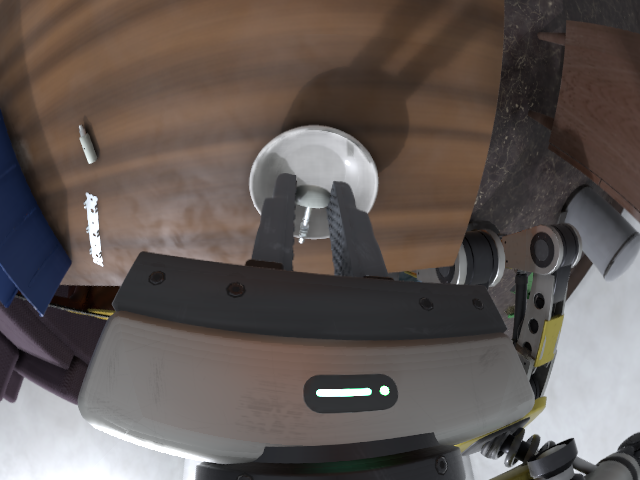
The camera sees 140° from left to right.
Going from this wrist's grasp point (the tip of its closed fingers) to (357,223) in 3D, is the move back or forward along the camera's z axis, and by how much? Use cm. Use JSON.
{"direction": "back", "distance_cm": 3.6}

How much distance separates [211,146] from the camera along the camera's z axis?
0.17 meters

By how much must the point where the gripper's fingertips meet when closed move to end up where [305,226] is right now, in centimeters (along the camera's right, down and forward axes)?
(-0.4, 1.9, 0.9)

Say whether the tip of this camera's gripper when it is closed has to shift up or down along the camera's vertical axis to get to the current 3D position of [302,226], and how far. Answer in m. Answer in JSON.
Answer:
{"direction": "down", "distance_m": 0.019}

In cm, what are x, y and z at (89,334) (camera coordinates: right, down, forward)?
(-103.2, 42.3, 79.6)

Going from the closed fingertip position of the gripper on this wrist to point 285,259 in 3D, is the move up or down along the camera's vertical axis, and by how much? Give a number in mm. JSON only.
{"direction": "down", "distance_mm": 34}

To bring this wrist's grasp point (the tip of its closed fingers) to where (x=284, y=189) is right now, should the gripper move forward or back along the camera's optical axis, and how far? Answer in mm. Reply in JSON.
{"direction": "back", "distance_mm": 25}

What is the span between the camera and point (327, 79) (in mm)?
148

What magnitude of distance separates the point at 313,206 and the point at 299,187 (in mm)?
14

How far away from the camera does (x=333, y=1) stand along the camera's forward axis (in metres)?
0.11

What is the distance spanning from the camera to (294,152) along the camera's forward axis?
0.568 ft

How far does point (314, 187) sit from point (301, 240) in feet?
0.13

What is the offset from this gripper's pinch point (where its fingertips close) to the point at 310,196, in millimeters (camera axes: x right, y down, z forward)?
(-1, 4, -7)

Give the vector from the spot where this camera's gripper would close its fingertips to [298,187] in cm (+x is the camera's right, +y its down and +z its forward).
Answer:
(-0.7, -0.1, -0.8)

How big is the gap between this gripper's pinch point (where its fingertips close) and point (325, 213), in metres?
0.05

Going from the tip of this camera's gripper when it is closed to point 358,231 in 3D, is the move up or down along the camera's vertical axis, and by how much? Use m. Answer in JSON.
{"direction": "down", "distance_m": 0.024}

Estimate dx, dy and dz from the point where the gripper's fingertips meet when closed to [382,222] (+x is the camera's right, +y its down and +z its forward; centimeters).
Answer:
(6.0, 1.2, 7.5)

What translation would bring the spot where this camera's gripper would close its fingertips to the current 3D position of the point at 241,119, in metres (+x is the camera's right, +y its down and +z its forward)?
(-0.049, -0.056, 0.012)

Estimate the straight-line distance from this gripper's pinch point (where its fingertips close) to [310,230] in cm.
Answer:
5.1

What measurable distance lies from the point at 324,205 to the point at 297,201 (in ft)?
0.05
